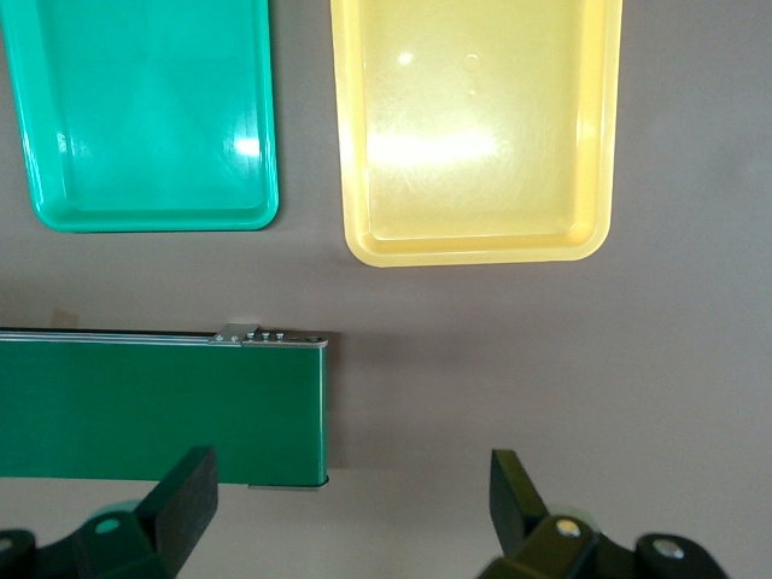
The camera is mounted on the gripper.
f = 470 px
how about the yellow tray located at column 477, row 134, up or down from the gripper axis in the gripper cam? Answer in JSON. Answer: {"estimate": "up"}
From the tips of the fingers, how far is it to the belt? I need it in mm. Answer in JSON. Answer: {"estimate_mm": 386}
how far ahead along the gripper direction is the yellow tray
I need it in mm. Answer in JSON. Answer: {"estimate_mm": 329}
